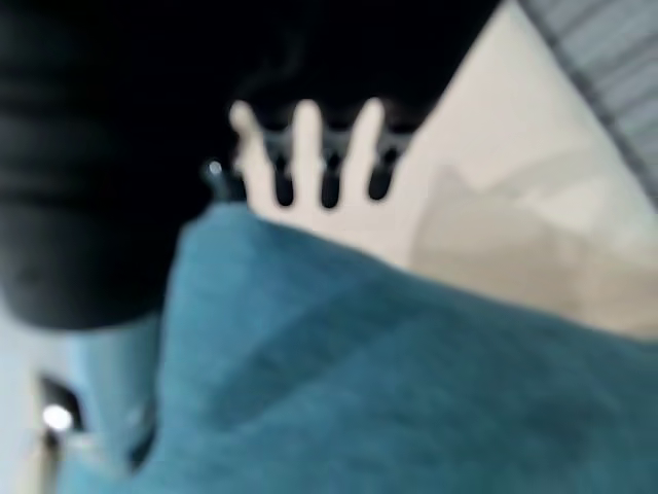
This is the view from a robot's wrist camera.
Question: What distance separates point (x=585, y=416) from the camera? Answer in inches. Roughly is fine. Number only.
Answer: 3

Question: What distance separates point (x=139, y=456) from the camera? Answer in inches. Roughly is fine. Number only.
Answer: 3

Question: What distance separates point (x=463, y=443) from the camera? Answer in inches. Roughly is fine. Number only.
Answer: 3

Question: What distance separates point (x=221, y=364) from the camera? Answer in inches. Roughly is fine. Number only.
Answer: 3

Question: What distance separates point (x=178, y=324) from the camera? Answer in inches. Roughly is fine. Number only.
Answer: 4

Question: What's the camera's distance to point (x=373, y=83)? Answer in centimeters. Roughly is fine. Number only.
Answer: 6

